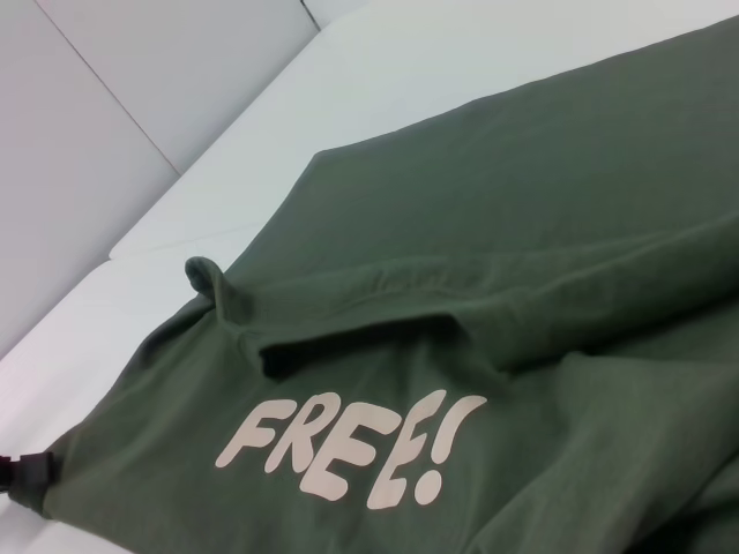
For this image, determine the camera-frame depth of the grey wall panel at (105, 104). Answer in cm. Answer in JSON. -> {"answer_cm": 93.4}
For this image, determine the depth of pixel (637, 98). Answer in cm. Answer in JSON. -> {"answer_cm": 43.2}
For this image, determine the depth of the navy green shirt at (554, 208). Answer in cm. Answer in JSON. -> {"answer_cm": 39.2}
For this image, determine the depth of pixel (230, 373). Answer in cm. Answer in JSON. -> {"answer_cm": 45.1}
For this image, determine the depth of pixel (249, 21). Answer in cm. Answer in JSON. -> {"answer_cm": 111.4}
